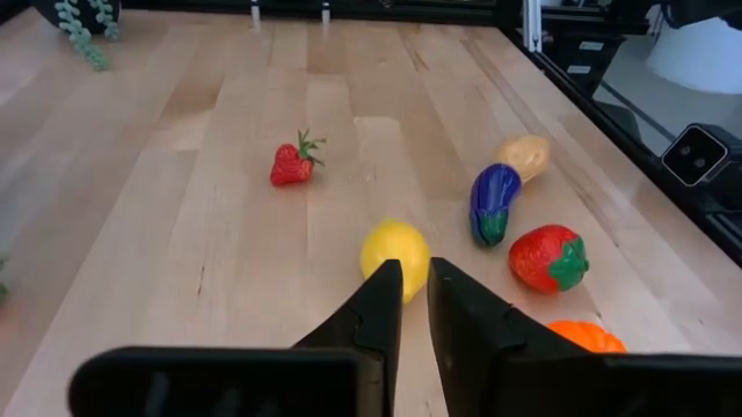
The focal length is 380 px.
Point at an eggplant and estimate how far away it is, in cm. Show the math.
Pixel: (495, 189)
Opposite edges: (471, 196), (508, 210)
Span in the image = √((508 − 471)² + (210 − 196)²) = 40 px
True span ≈ 2.9 cm
Depth = focal length × true span / span in the image = 380 × 2.9 / 40 = 27.6 cm
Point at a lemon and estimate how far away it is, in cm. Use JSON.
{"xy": [395, 241], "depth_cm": 21.9}
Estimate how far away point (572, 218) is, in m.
0.31
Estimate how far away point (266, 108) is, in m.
0.39
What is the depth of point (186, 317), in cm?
21.1
